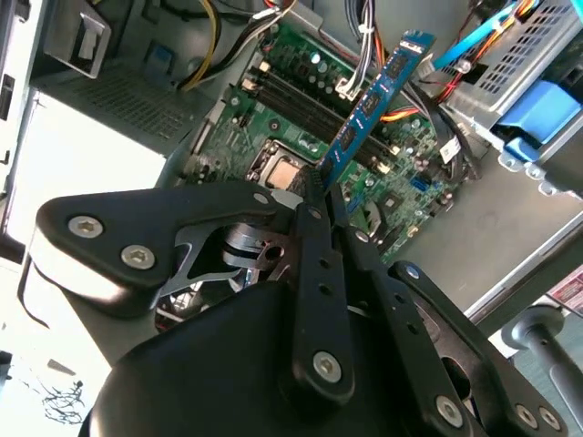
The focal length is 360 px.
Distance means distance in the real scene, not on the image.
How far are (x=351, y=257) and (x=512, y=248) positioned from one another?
0.745 feet

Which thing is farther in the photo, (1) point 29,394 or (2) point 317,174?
(1) point 29,394

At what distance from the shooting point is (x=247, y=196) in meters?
0.12

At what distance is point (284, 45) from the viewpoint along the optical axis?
1.027 ft

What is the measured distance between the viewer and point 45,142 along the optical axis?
213 mm

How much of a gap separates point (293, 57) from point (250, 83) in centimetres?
4.5

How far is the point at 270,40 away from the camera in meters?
0.30

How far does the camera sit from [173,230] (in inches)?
3.41

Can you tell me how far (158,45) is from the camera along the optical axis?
0.33 m

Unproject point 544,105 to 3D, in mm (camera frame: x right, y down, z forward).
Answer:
(137, -60, 193)

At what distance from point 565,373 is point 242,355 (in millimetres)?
526

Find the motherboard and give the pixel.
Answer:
(274,137)

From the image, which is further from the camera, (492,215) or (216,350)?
(492,215)

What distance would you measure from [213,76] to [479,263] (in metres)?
0.28

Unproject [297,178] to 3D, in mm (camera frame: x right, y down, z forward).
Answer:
(3, -17, 166)

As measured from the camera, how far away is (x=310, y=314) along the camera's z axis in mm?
76

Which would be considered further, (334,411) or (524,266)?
(524,266)

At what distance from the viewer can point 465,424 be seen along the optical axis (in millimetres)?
66
